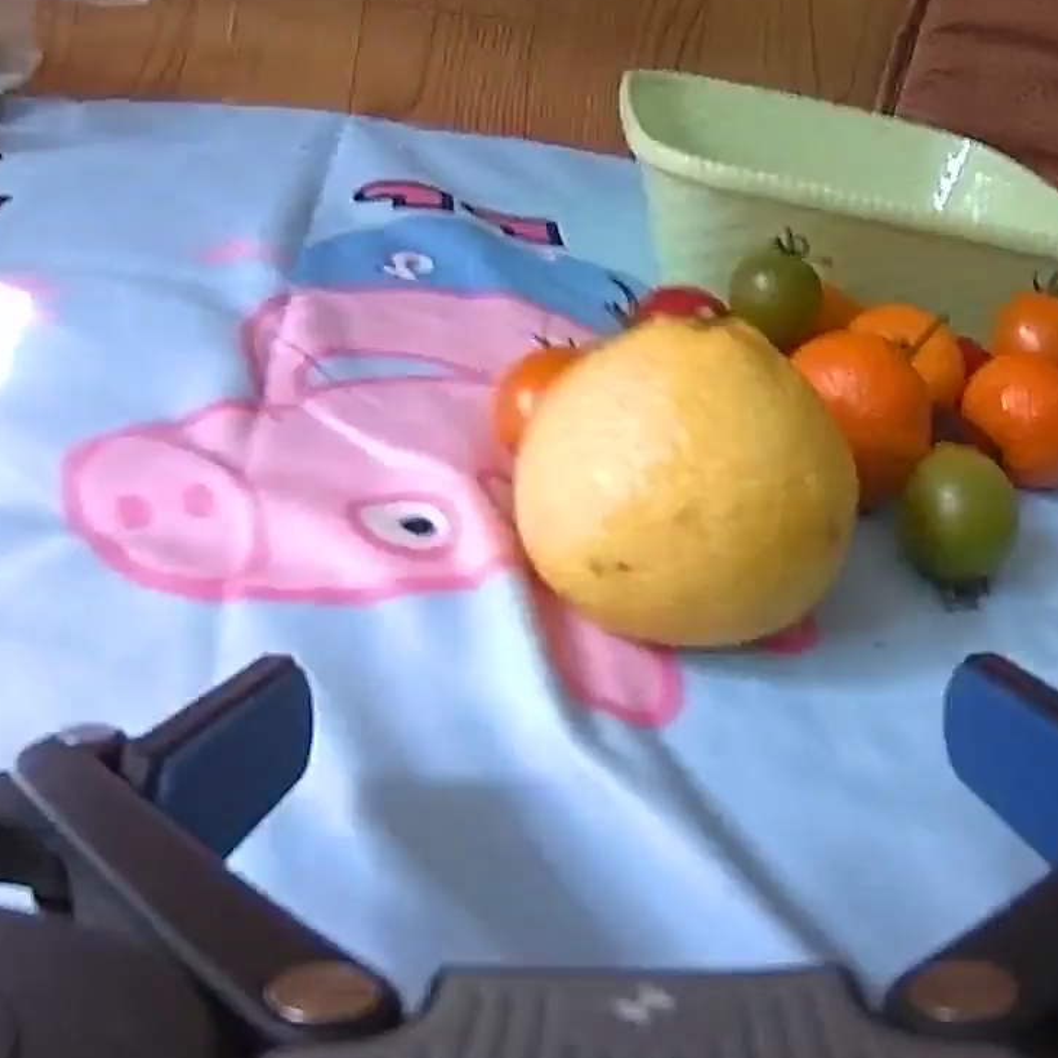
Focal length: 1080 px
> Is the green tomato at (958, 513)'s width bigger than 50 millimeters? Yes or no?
no
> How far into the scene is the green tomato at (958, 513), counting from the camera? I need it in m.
About 0.232 meters.
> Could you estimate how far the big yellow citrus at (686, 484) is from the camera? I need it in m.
0.181 meters.
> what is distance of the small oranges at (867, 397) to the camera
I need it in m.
0.245 meters, roughly.
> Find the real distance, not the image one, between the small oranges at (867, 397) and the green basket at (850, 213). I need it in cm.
About 8.6 centimeters apart.
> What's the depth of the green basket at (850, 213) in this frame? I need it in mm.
Close to 309 millimeters.
